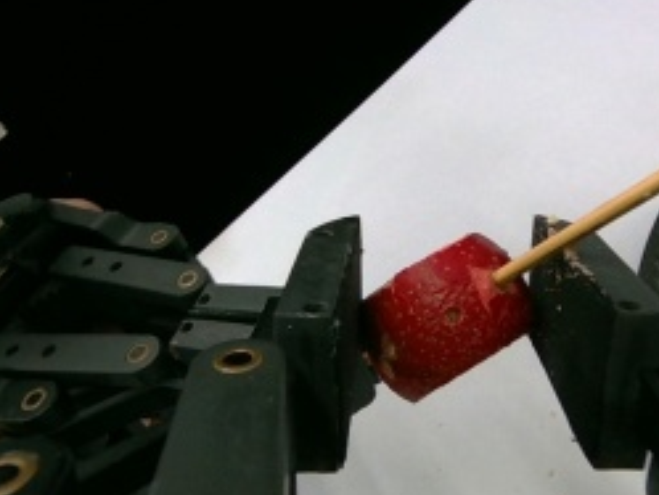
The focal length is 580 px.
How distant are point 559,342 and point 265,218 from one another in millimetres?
370

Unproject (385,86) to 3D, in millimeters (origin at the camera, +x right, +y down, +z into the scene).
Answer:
(44, -126, 444)

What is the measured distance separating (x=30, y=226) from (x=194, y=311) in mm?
63

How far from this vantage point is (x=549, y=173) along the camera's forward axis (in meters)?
0.27

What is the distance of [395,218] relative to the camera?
1.093 ft

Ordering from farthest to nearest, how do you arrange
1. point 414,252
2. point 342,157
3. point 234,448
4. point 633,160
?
point 342,157 → point 414,252 → point 633,160 → point 234,448

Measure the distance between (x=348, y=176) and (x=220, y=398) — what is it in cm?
34.4

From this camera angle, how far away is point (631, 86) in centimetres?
26.7

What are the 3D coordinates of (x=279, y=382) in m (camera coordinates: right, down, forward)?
(-0.005, 0.015, 0.065)

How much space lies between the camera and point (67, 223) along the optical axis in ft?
0.63

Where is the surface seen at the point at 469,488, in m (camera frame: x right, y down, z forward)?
(0.049, 0.084, 0.197)

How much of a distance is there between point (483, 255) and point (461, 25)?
0.39m

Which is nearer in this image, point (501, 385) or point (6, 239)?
point (6, 239)

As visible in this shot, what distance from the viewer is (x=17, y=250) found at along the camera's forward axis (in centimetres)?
18.2

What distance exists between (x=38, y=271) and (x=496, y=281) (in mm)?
146

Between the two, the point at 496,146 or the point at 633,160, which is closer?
the point at 633,160

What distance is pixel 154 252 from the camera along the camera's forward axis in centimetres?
18.4

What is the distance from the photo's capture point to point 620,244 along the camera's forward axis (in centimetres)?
21.3

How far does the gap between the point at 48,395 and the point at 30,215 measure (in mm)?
65

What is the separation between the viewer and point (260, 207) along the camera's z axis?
1.501 ft

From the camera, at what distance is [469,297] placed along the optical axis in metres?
0.09

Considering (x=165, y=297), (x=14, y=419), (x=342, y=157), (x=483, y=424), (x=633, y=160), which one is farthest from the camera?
(x=342, y=157)

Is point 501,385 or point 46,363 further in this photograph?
point 501,385
